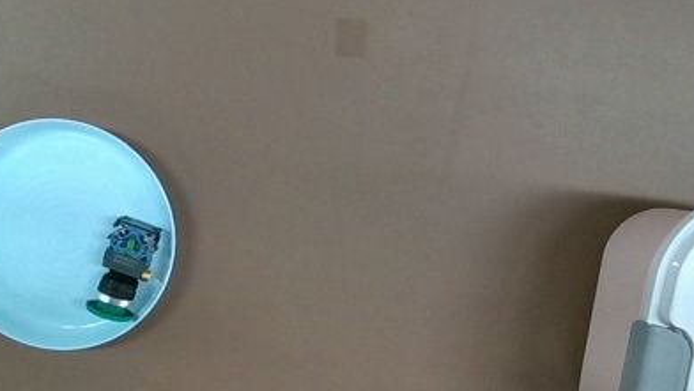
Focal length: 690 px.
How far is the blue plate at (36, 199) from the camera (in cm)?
55.2
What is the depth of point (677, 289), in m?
0.412
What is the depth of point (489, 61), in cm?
54.1
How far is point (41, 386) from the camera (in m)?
0.573
